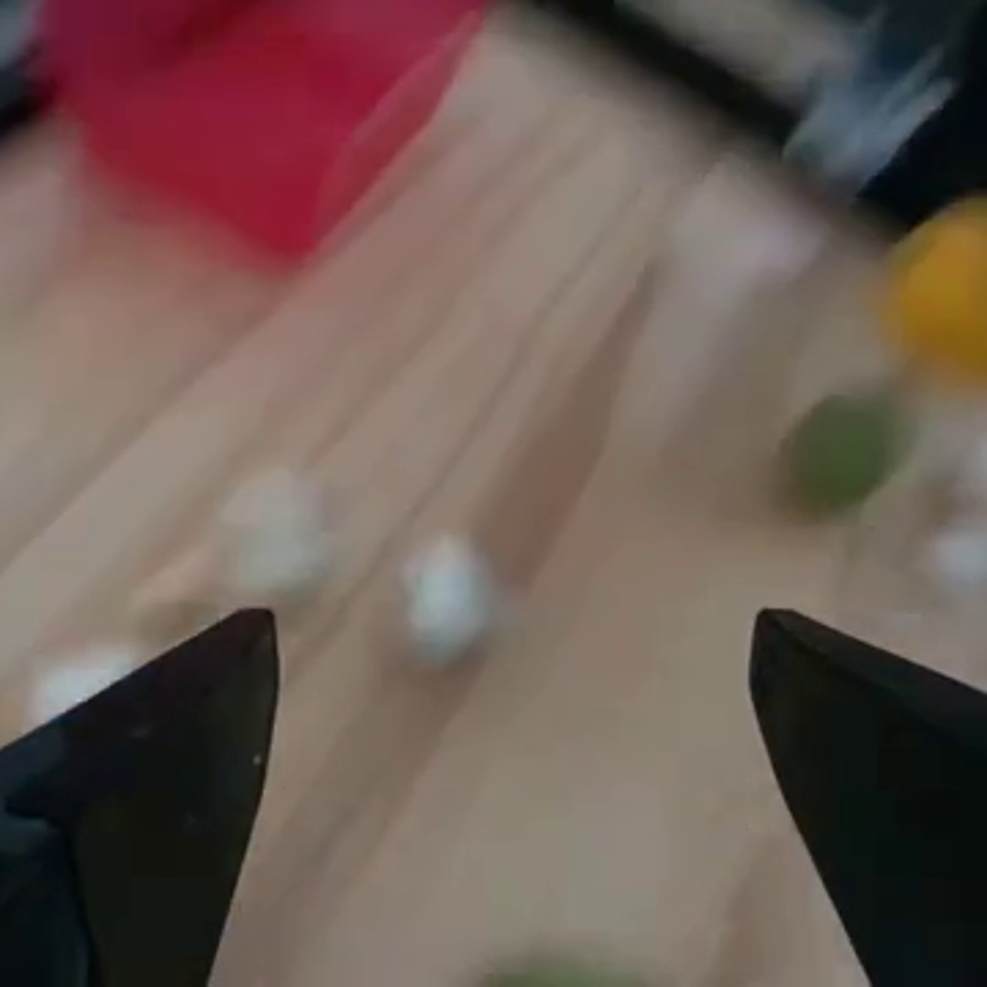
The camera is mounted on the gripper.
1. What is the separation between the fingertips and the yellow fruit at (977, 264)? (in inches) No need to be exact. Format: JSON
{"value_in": 9}
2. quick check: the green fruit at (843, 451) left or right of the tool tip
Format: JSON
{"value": "right"}
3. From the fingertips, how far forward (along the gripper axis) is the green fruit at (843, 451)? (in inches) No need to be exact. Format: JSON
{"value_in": 10}
